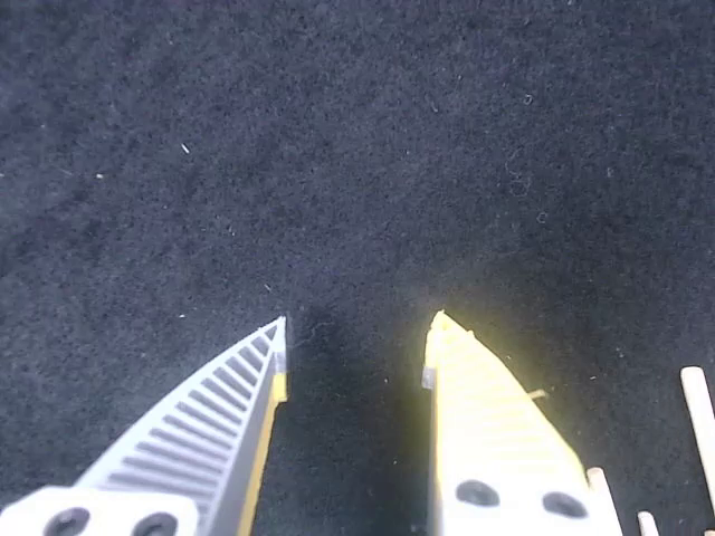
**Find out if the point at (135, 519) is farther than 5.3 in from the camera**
no

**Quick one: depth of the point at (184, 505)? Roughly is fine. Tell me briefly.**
The range from the camera to the point at (184, 505) is 3 in.

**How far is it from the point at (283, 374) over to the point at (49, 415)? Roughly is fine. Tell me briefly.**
The distance separating the point at (283, 374) and the point at (49, 415) is roughly 3 in.

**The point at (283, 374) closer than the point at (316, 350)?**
yes

